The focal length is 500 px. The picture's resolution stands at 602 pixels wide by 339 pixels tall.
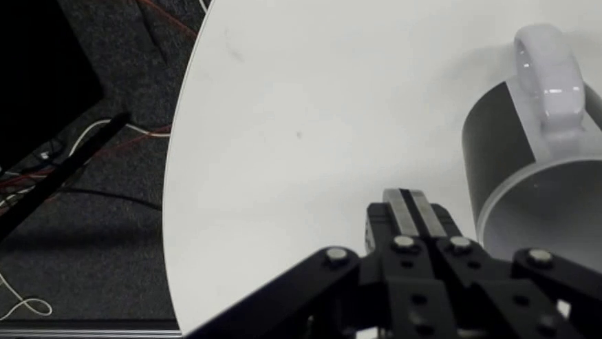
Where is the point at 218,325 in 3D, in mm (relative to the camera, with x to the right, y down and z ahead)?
(-16, 30, 98)

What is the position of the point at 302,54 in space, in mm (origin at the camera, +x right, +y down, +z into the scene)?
(1, -73, 319)

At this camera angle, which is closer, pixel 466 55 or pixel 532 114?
pixel 532 114

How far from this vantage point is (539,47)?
224 millimetres

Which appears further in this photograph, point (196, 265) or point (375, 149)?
point (196, 265)

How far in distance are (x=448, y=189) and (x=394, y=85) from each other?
0.291 feet

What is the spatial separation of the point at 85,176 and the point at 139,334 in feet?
2.16

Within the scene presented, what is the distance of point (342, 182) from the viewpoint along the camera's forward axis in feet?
1.21

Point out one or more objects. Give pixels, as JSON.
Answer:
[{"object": "black cup", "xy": [574, 192]}]

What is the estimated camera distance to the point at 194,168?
0.39 metres

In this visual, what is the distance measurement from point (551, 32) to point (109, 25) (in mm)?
1117

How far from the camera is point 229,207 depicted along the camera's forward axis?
1.335 feet

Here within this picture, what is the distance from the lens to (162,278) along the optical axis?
1609 mm

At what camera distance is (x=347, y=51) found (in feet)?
1.02

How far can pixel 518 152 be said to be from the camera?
0.22 meters

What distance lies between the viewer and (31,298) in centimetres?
181.9

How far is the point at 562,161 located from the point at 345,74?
156mm
